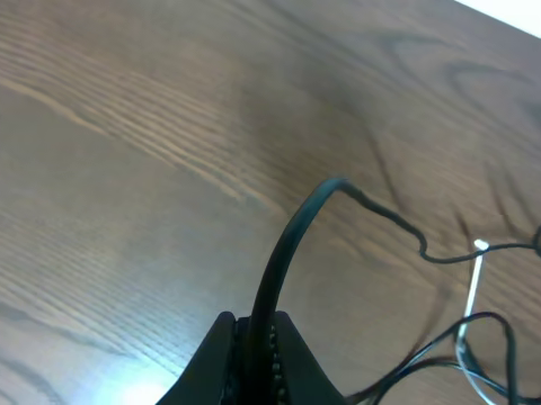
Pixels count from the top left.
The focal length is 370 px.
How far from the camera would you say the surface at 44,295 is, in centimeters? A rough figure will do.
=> around 34 centimeters
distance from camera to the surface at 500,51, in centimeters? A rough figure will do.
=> around 46 centimeters
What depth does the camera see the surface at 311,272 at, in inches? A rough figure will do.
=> around 15 inches
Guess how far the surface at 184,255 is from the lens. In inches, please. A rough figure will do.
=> around 14 inches
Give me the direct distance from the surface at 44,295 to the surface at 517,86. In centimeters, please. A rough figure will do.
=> around 57 centimeters
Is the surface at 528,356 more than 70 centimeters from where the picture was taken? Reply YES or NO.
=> NO
